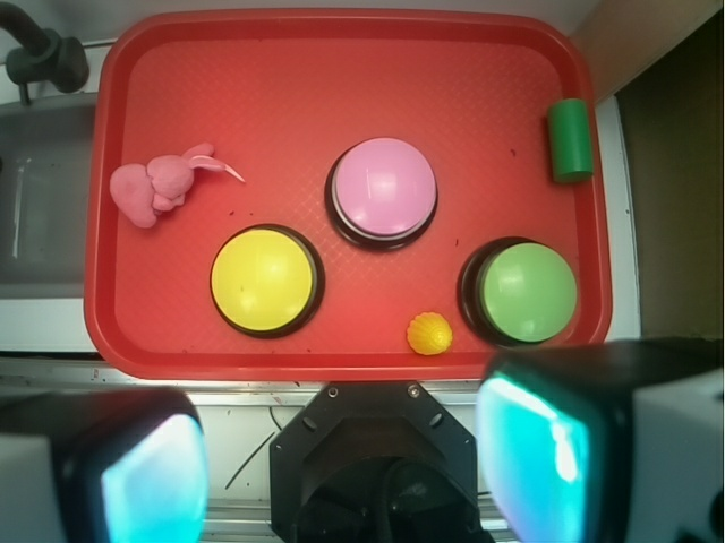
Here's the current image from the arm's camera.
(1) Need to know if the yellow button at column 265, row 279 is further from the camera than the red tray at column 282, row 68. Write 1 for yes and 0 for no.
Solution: 0
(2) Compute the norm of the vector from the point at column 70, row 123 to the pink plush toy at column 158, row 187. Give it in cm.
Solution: 12.7 centimeters.
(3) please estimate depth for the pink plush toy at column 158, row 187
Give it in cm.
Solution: 26.6 centimeters.
